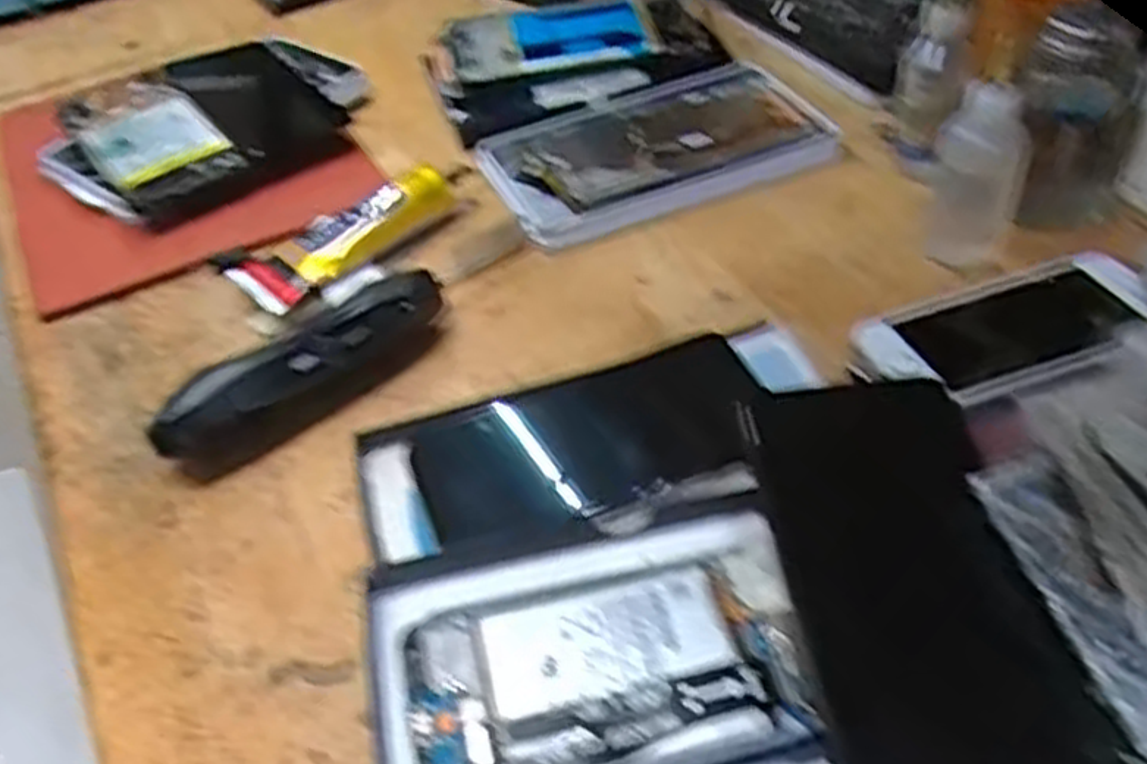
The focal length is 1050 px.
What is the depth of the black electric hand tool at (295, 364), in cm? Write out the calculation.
Opposite edges: (151, 445), (441, 284)
Actual span across the line of sight ≈ 14.5 cm
Apparent span = sqrt((441 - 151)^2 + (445 - 284)^2) = 332 px
Depth = focal length * actual span / apparent span = 1050 * 14.5 / 332 = 45.9 cm
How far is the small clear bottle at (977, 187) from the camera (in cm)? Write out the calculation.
Opposite edges: (994, 81), (959, 270)
Actual span across the line of sight ≈ 8.8 cm
Apparent span = sqrt((994 - 959)^2 + (270 - 81)^2) = 192 px
Depth = focal length * actual span / apparent span = 1050 * 8.8 / 192 = 48.1 cm
